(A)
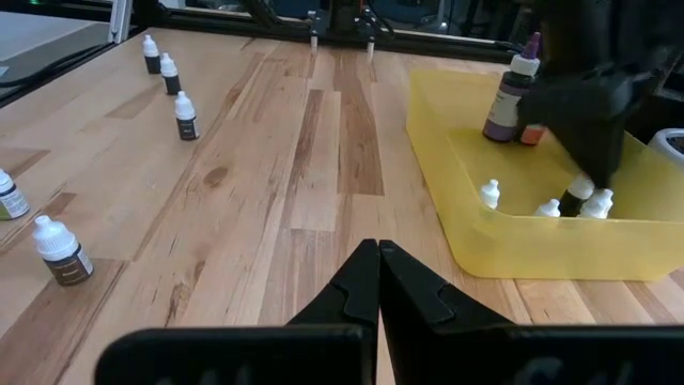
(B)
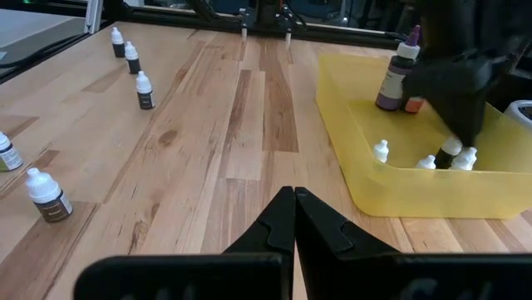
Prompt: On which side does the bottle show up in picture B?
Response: left

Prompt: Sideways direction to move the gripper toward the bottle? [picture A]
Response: left

